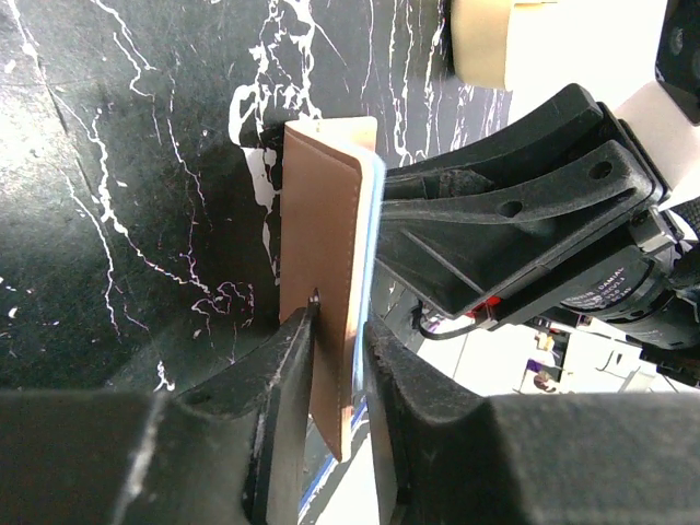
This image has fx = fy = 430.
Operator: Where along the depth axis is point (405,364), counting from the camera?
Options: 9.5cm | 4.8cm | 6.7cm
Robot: 9.5cm
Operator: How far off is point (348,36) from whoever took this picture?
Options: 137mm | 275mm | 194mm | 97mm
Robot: 194mm
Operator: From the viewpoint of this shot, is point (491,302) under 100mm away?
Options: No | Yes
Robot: No
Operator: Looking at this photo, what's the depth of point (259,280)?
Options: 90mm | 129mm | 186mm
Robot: 186mm
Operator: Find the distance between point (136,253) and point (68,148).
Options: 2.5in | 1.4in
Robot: 1.4in
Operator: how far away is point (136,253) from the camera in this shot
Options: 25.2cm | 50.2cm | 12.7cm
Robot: 12.7cm
